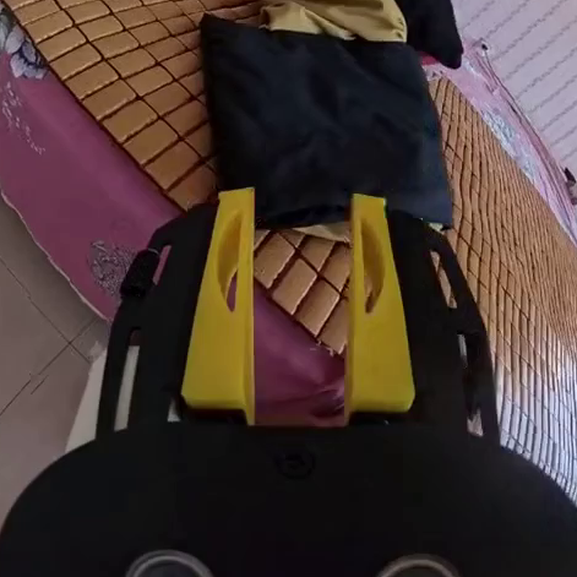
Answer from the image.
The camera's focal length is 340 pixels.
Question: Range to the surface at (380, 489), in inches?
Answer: 2.0 inches

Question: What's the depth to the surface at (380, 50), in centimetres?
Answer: 24.6 centimetres

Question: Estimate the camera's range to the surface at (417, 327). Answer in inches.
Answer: 3.1 inches

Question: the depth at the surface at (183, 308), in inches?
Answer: 3.3 inches

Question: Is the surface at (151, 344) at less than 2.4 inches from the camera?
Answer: no

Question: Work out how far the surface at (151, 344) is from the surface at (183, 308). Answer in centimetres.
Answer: 1.2 centimetres

